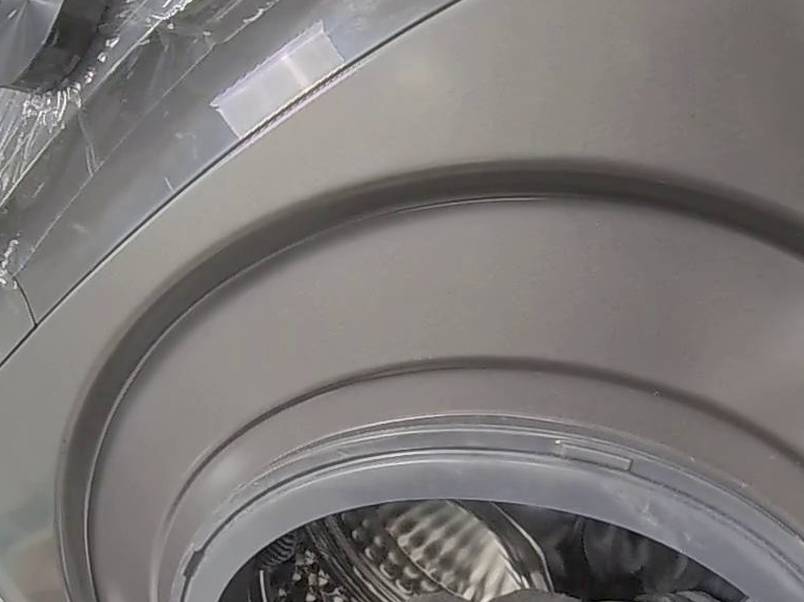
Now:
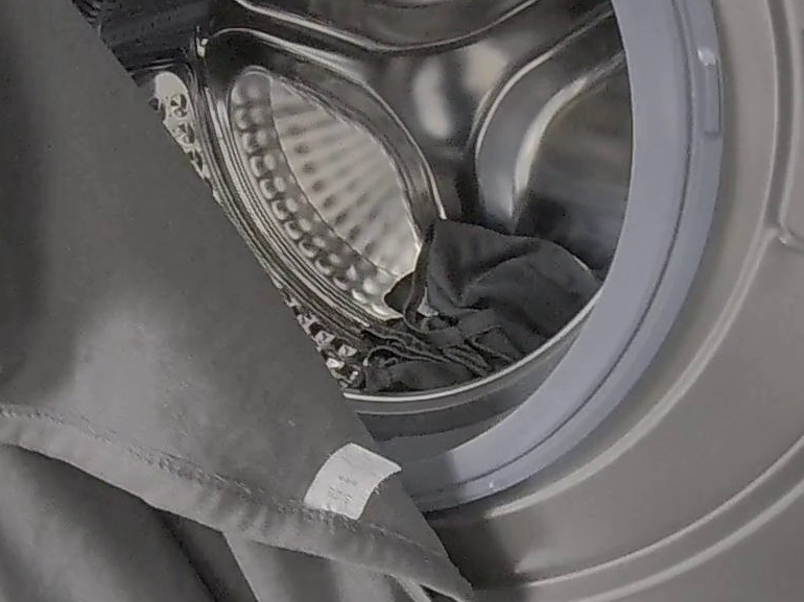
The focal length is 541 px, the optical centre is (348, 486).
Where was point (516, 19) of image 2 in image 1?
hidden
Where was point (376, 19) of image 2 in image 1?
hidden
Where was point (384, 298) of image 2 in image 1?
out of view
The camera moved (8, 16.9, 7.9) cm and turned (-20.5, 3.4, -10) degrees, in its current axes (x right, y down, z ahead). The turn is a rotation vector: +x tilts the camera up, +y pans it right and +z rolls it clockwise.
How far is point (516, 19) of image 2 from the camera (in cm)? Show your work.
Same point in image 1: hidden, so can't triangulate
Estimated depth ≈ 30.0 cm
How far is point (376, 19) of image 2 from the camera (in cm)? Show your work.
Same point in image 1: hidden, so can't triangulate
Estimated depth ≈ 33.8 cm
